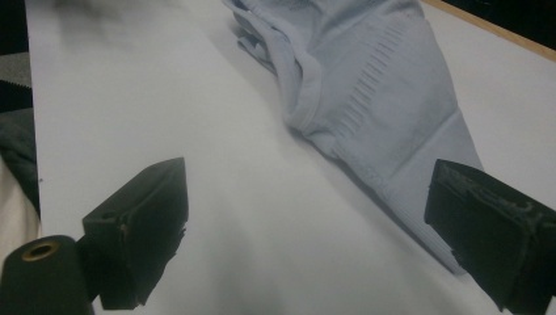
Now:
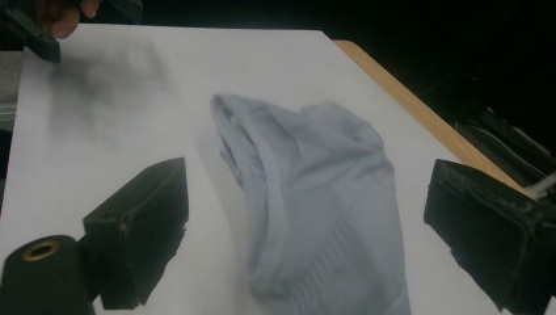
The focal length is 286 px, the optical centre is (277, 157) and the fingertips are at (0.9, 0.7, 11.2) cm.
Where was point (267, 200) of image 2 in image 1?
[296, 57]
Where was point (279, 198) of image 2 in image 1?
[307, 55]
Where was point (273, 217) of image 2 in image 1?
[305, 65]
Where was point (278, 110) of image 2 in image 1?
out of view
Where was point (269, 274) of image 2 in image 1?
[312, 107]
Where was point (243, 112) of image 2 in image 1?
[254, 0]
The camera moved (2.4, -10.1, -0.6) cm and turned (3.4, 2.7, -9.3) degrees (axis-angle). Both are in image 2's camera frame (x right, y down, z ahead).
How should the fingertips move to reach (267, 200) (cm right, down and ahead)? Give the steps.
Same point in image 1: (296, 57)
Lens distortion: small
Without the rotation = (296, 57) rotated by (-3.4, -2.7, 9.3) degrees = (297, 79)
Parallax in y = 79 - 200 = -121 px
Pixels from centre = 79 - 157 = -78 px
Depth = (focal length * move down - pixels from centre * move ahead) / parallax = (286 * (-10.1) - (-78) * (-0.6)) / (-121) = (-2888.6 - 46.8) / (-121) = -2935.4 / (-121) = 24.3 cm
Right of the camera = (x - centre x) * depth / focal length = (267 - 277) * 24.3 / 286 = -0.8 cm
Down from the camera = (y - centre y) * depth / focal length = (200 - 157) * 24.3 / 286 = 3.7 cm
Offset = (right, down, depth) - fingertips = (-0.8, 3.7, 24.3) - (0.9, 0.7, 11.2) = (-1.7, 3.0, 13.1) cm
Between the fingers? no
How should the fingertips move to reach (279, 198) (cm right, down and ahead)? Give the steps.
Same point in image 1: (307, 55)
Lens distortion: small
Without the rotation = (307, 55) rotated by (-3.4, -2.7, 9.3) degrees = (307, 79)
Parallax in y = 79 - 198 = -119 px
Pixels from centre = 79 - 157 = -78 px
Depth = (focal length * move down - pixels from centre * move ahead) / parallax = (286 * (-10.1) - (-78) * (-0.6)) / (-119) = (-2888.6 - 46.8) / (-119) = -2935.4 / (-119) = 24.7 cm
Right of the camera = (x - centre x) * depth / focal length = (279 - 277) * 24.7 / 286 = 0.2 cm
Down from the camera = (y - centre y) * depth / focal length = (198 - 157) * 24.7 / 286 = 3.5 cm
Offset = (right, down, depth) - fingertips = (0.2, 3.5, 24.7) - (0.9, 0.7, 11.2) = (-0.7, 2.8, 13.5) cm
Between the fingers? no
